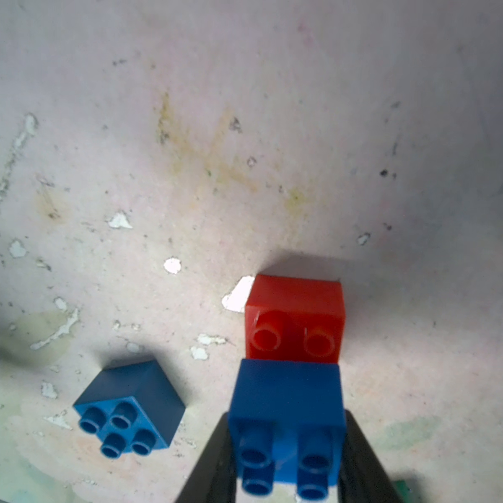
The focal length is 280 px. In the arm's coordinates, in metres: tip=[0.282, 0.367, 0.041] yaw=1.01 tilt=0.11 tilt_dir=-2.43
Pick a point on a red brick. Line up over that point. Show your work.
Red brick: at (296, 317)
Spot straight below the gripper: (281, 420)
Offset right in the image ~ 0.004 m
Offset up in the image ~ 0.035 m
Image right, in the arm's axes = (cos(yaw), sin(yaw)) = (cos(1.01), sin(1.01)) = (0.532, 0.847)
Image up, in the arm's axes = (-sin(yaw), cos(yaw)) = (-0.847, 0.532)
Move = offset right * image right + offset up * image up = 0.004 * (0.532, 0.847) + 0.035 * (-0.847, 0.532) = (-0.028, 0.022) m
New position = tip + move = (0.282, 0.367) + (-0.028, 0.022) = (0.254, 0.389) m
Length of the move = sqrt((-0.028)**2 + 0.022**2) = 0.036 m
Lined up to begin with (within 0.02 m)? 0.036 >= 0.02, so no
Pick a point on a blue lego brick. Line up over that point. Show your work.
Blue lego brick: at (287, 414)
Spot straight below the gripper: (281, 420)
Offset right in the image ~ 0.003 m
Offset up in the image ~ 0.020 m
Image right, in the arm's axes = (cos(yaw), sin(yaw)) = (cos(1.01), sin(1.01)) = (0.532, 0.847)
Image up, in the arm's axes = (-sin(yaw), cos(yaw)) = (-0.847, 0.532)
Move = offset right * image right + offset up * image up = 0.003 * (0.532, 0.847) + 0.020 * (-0.847, 0.532) = (-0.015, 0.013) m
New position = tip + move = (0.282, 0.367) + (-0.015, 0.013) = (0.267, 0.380) m
Length of the move = sqrt((-0.015)**2 + 0.013**2) = 0.01985 m
Lined up to begin with (within 0.02 m)? 0.01985 < 0.02, so yes
